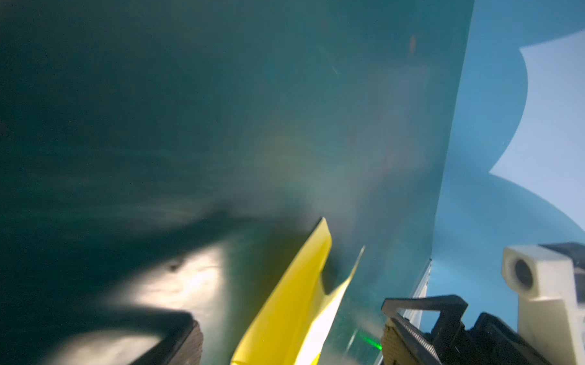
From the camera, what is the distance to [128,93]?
66mm

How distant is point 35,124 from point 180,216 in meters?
0.04

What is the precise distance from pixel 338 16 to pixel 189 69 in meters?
0.09

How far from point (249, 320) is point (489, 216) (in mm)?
533

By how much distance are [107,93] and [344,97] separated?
0.12 m

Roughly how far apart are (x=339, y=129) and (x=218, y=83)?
8.3 centimetres

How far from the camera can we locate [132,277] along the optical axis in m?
0.07

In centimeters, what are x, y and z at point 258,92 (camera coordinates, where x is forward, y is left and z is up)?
(9.7, 1.5, 3.7)

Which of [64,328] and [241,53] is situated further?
[241,53]

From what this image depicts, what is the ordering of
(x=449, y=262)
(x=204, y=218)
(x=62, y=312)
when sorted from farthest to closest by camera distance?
1. (x=449, y=262)
2. (x=204, y=218)
3. (x=62, y=312)

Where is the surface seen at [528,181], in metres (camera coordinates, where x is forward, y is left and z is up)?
(0.387, -0.423, 0.002)

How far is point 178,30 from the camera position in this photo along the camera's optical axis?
2.90 inches

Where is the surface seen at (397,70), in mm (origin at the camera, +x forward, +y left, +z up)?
(193, -91, 90)

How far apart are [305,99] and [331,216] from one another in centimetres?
7.7

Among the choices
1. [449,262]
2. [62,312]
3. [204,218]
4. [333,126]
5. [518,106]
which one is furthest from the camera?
[449,262]

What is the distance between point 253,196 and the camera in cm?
10.5

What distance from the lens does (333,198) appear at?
0.500 ft

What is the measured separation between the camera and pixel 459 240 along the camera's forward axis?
19.12 inches

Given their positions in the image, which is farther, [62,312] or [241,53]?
[241,53]

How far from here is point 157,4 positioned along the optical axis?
0.229ft

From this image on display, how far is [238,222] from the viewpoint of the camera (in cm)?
10.1

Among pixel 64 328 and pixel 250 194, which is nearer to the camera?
pixel 64 328

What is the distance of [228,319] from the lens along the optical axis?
104 millimetres
